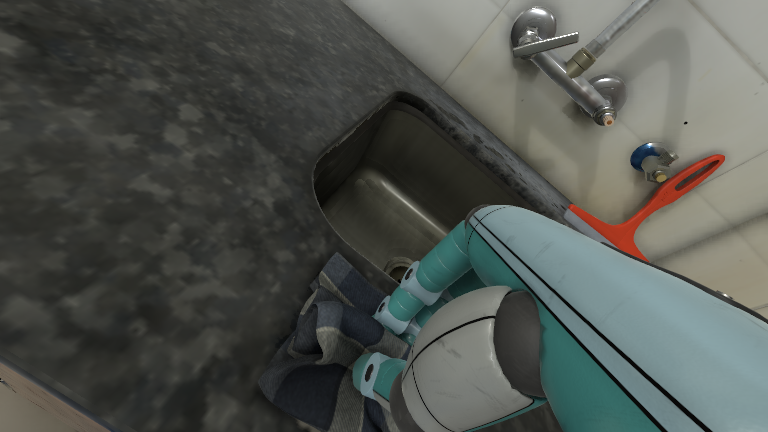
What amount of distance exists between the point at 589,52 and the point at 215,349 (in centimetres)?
55.0

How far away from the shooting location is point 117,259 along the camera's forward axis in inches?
6.29

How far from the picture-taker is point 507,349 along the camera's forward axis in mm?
78

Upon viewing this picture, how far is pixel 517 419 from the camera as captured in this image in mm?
241

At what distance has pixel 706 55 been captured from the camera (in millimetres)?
444

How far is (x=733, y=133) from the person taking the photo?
482mm

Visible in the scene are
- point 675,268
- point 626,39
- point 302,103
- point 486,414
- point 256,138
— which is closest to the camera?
point 486,414

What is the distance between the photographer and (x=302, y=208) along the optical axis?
0.800ft

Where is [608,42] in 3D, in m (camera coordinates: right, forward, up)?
(0.299, 0.418, 0.231)

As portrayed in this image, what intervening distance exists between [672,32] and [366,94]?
442 mm

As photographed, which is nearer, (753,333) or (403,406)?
(753,333)

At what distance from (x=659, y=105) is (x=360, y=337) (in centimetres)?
59.8

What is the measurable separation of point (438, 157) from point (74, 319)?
0.49m

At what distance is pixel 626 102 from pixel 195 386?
2.143 ft

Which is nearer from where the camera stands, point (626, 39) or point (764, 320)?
point (764, 320)

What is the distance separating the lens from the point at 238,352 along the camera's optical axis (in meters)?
0.17

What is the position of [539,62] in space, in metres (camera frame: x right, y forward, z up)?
(0.225, 0.455, 0.222)

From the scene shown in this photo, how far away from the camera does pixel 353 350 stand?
6.84 inches

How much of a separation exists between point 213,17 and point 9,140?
0.755ft

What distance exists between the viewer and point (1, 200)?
0.15 metres

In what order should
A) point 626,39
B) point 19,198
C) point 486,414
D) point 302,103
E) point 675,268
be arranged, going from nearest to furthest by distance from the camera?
point 486,414 < point 19,198 < point 302,103 < point 626,39 < point 675,268

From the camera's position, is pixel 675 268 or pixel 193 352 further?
pixel 675 268

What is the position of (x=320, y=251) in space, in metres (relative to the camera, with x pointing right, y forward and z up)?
(-0.047, 0.230, -0.026)
